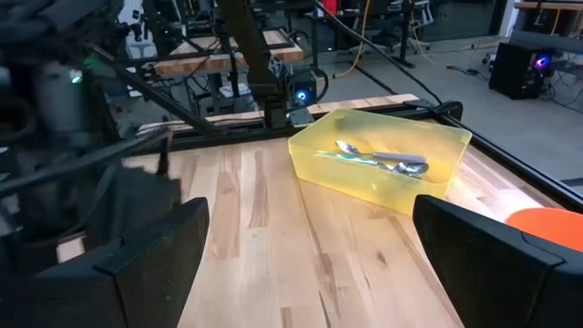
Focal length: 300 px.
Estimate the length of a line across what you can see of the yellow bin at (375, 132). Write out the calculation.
Actual size: about 27.6 cm
Opposite edges: (288, 141), (452, 175)
Apparent size = sqrt((452 - 288)^2 + (175 - 141)^2) = 167 px
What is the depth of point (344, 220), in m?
0.421
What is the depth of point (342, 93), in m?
3.359
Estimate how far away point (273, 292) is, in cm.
32.8
